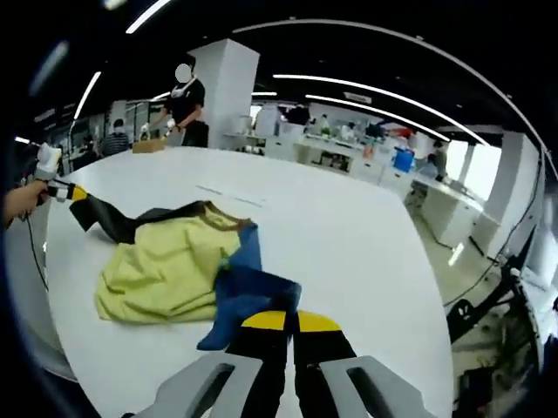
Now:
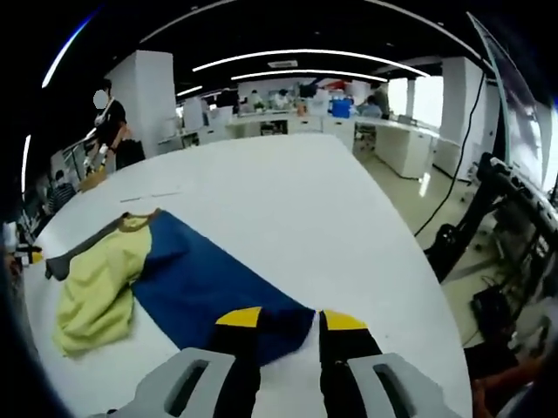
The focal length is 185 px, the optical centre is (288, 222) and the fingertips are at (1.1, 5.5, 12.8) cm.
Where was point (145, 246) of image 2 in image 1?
[234, 251]
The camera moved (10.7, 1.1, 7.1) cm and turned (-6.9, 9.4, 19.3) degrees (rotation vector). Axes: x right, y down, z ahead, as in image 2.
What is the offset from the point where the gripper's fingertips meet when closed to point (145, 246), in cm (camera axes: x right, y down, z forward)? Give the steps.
Match in image 1: (234, 251)
Lens distortion: too large to triangulate
Estimated depth ≈ 23.6 cm
Right of the camera ≈ -23.5 cm
Down from the camera ≈ 3.8 cm
From the fingertips = (right, down, depth) - fingertips = (-23.5, 3.8, 23.6) - (1.1, 5.5, 12.8) = (-24.6, -1.7, 10.8) cm
Would the fingertips close on that exact spot? no
